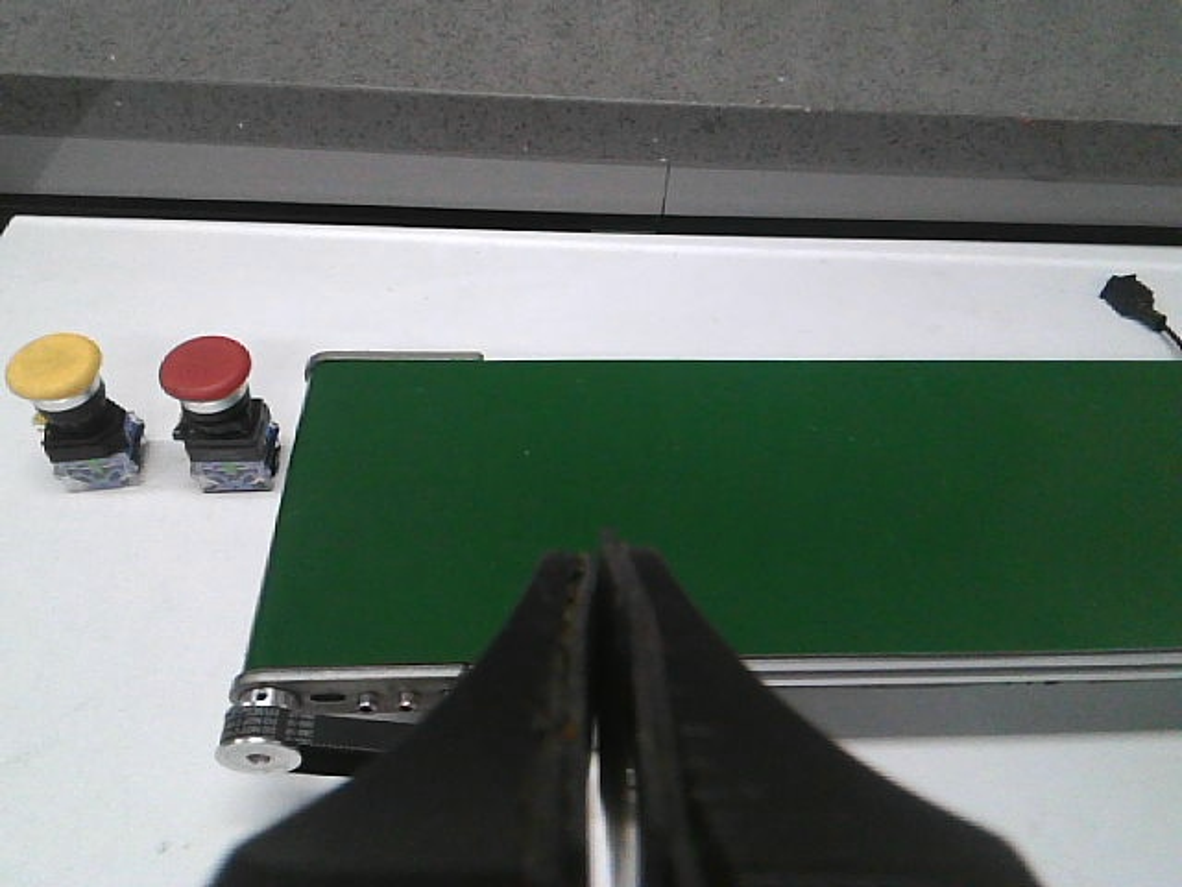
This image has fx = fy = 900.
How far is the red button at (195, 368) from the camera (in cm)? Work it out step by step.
Real size ≈ 3.7 cm
Endpoints: (161, 368), (250, 368)
Size in the image = 250 - 161 = 89 px
Depth = focal length · real size / size in the image = 900 · 3.7 / 89 = 37.4 cm
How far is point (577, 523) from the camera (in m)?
0.36
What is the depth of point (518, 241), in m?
0.59
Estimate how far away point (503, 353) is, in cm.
52.0
